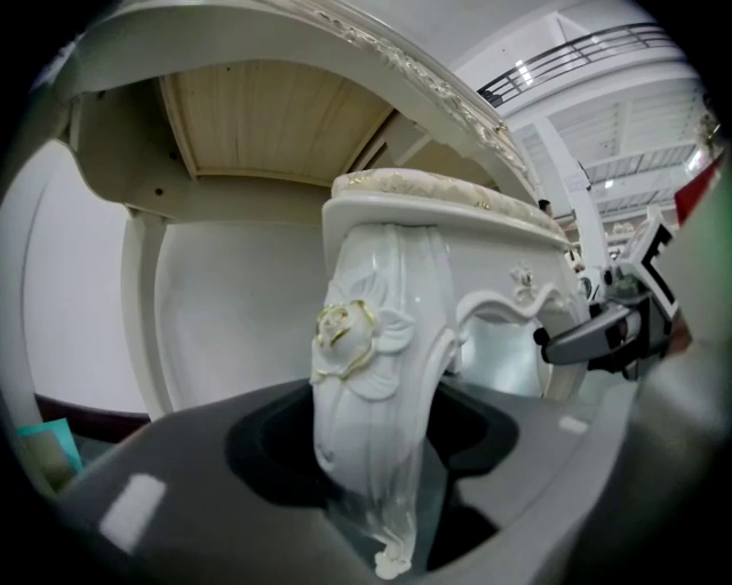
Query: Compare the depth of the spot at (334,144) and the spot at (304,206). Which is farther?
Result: the spot at (304,206)
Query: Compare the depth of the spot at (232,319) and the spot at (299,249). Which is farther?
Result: the spot at (299,249)
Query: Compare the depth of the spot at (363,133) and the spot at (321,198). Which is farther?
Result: the spot at (321,198)
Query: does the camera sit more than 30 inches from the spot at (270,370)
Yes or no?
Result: no
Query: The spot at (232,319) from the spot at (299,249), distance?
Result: about 8.9 inches
